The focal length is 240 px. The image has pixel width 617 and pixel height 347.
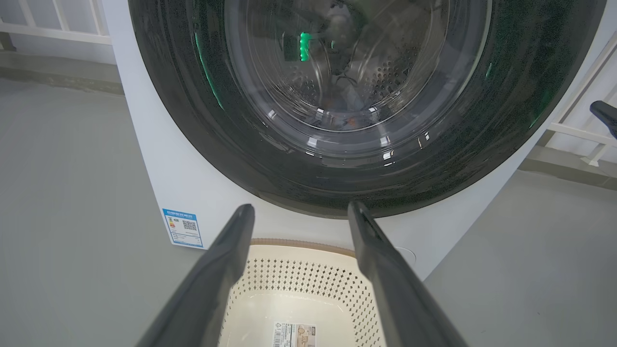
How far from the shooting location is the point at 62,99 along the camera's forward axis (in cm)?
87.1

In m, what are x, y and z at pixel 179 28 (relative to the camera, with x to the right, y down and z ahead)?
(-0.134, -0.147, 0.240)

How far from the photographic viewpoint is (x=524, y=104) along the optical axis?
250 mm

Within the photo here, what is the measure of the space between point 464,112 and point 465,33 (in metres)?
0.086

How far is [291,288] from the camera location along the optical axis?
0.460 metres

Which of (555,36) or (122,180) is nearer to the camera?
(555,36)

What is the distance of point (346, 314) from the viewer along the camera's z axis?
439 mm

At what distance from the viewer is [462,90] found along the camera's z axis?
27.7cm

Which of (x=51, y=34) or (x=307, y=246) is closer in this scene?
(x=307, y=246)

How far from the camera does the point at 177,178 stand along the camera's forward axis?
14.67 inches

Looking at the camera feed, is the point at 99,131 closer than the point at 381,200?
No

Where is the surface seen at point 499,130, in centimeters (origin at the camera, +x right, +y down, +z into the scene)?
(22.5, -4.5, 27.0)

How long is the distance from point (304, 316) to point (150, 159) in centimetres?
37.5

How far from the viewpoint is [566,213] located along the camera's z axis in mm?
843

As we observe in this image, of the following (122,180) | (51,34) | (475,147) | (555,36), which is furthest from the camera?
(51,34)

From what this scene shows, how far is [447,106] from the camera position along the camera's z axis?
0.294 meters

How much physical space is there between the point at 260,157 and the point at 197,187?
0.138 meters

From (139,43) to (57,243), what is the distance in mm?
485

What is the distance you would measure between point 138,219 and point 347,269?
481mm

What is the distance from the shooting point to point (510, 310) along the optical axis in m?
0.497

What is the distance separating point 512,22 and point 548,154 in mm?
1352

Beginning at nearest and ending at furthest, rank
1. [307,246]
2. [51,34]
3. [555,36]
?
[555,36], [307,246], [51,34]

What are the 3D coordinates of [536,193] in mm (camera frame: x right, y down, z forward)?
(929, 102, 923)
